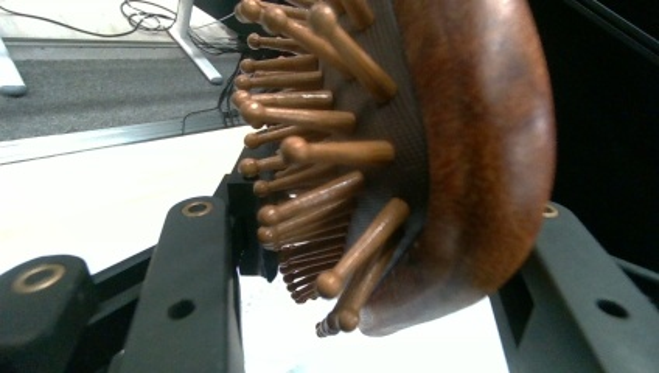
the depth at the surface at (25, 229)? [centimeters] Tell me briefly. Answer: The depth of the surface at (25, 229) is 28.8 centimeters.
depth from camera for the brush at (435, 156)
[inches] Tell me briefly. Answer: The brush at (435, 156) is at a depth of 2.2 inches.
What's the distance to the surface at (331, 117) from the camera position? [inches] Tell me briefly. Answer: The distance from the camera to the surface at (331, 117) is 3.2 inches.
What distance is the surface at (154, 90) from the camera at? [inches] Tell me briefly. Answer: In this image, the depth of the surface at (154, 90) is roughly 57.1 inches.
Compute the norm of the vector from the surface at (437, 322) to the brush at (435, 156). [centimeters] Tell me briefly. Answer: The brush at (435, 156) lies at a distance from the surface at (437, 322) of about 41.3 centimeters.
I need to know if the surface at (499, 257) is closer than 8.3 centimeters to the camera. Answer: yes
